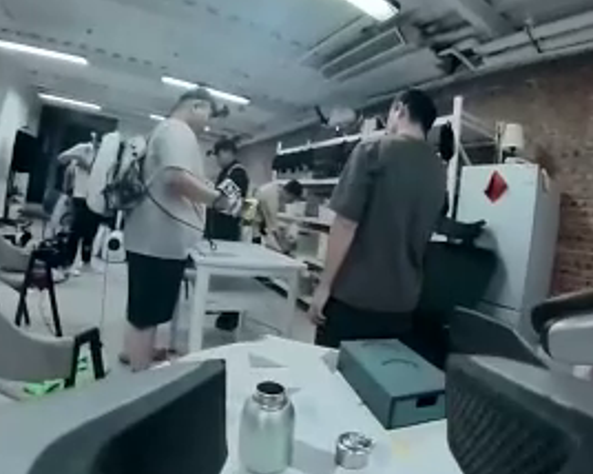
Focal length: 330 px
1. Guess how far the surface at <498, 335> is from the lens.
901 mm
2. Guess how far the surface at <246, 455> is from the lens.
407 mm
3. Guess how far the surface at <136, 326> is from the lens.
1610 mm
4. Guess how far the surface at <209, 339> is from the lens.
2537 mm
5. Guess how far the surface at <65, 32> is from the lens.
3359 mm
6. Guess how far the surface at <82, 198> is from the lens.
3459 mm
